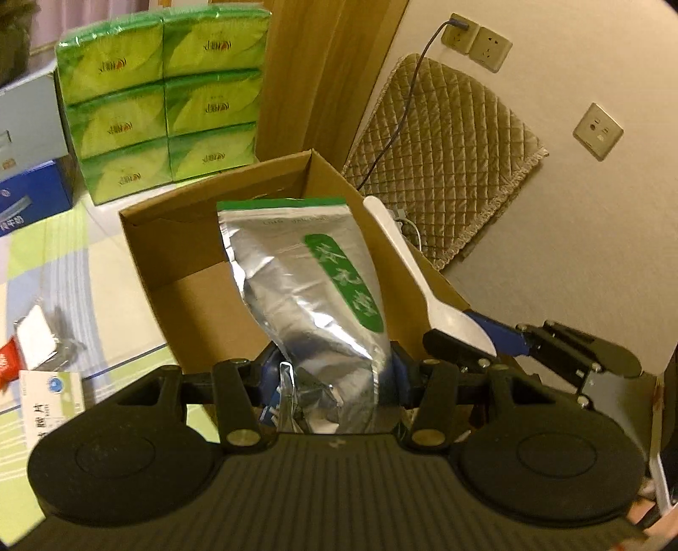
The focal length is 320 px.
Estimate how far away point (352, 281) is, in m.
0.14
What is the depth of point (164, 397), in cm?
7.2
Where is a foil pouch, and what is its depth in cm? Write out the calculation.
Position in the image: (300, 259)
Opposite edges: (261, 326), (379, 291)
Apparent span = √((379 - 261)² + (326 - 291)²) = 123 px
True span ≈ 5.5 cm
Distance from the camera = focal length × true span / apparent span = 320 × 5.5 / 123 = 14.3 cm
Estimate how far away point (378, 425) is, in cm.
11.5
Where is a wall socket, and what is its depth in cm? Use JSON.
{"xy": [457, 39], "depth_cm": 54.8}
